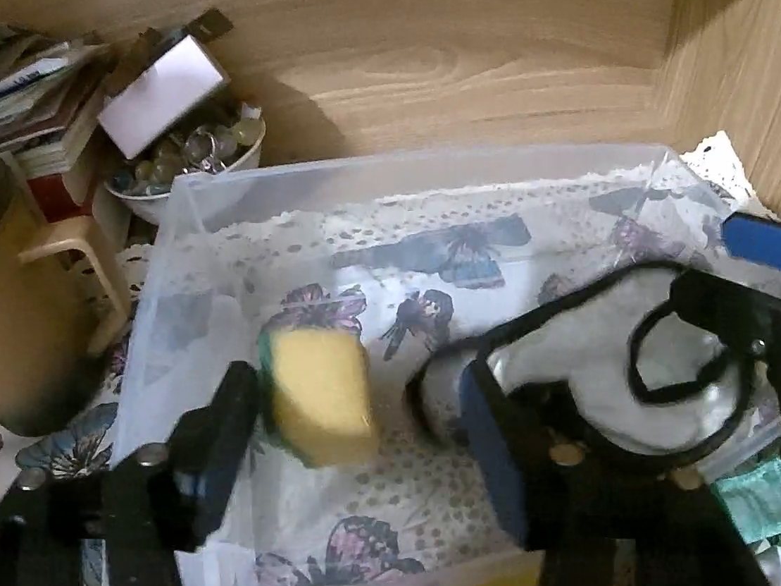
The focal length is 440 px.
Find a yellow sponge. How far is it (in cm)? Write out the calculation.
Pixel: (318, 370)
Edges: (271, 404), (368, 390)
Apparent span = √((368 - 271)² + (404 - 390)²) = 98 px
Real span ≈ 2.7 cm
Depth = focal length × real span / apparent span = 440 × 2.7 / 98 = 12.1 cm
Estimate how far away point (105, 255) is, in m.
0.148
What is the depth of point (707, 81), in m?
0.285
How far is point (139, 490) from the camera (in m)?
0.064
